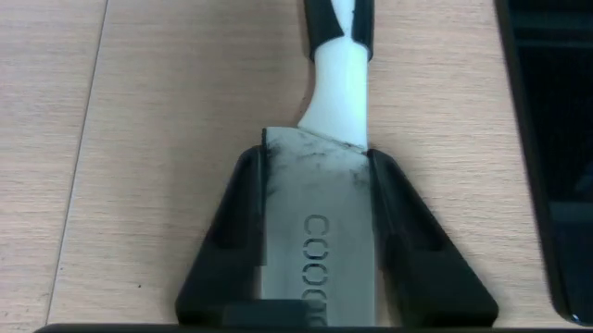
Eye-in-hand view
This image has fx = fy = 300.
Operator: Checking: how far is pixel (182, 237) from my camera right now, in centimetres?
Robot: Somewhere near 13.1 cm.
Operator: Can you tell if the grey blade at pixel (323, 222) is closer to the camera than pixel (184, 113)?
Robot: Yes.
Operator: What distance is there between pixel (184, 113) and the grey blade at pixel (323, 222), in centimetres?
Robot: It's about 8.7 cm.
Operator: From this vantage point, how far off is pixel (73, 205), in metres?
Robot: 0.133 m.
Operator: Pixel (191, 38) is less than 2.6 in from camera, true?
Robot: No.
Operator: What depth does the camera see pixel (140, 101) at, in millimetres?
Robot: 147 mm.
